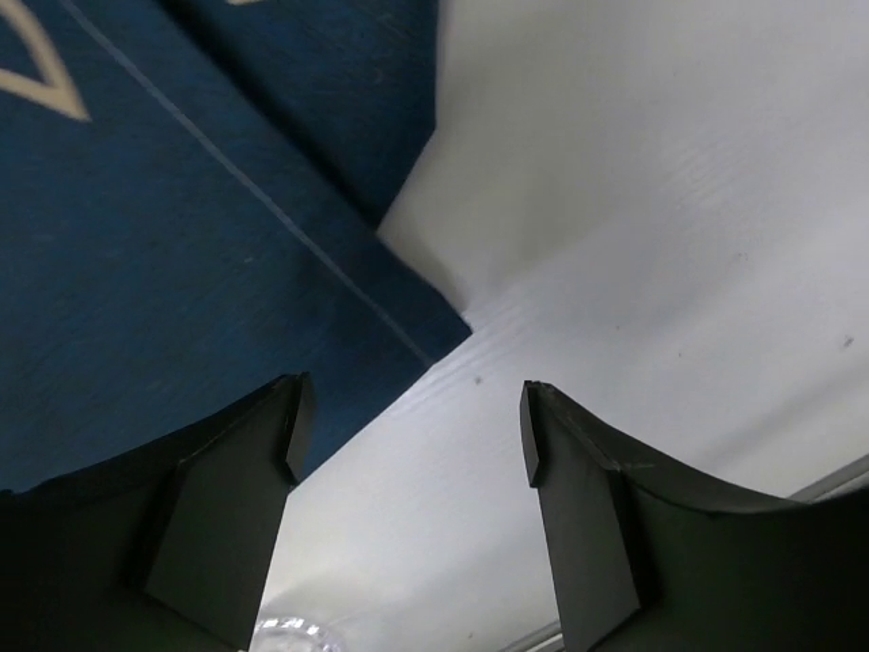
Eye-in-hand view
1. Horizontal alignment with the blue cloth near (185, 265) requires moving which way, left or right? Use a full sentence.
To bring the tool in line with the blue cloth near (185, 265), nudge it left.
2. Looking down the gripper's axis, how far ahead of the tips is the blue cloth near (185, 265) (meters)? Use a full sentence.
The forward distance from the fingertips along the gripper's pointing direction to the blue cloth near (185, 265) is 0.040 m.
